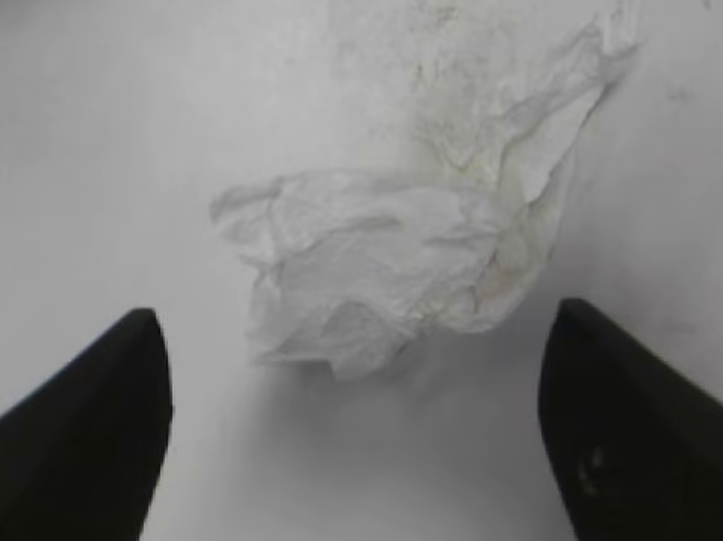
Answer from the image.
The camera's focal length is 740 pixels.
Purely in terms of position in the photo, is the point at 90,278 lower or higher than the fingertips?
Higher.
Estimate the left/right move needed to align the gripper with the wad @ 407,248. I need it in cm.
1.3cm to the right.
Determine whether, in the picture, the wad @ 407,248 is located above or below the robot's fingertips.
Above.
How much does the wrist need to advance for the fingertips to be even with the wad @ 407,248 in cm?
6.1cm.
